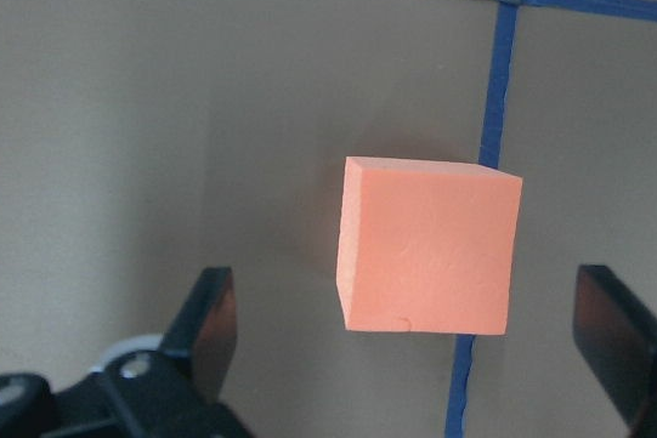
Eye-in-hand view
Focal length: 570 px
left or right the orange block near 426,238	Right
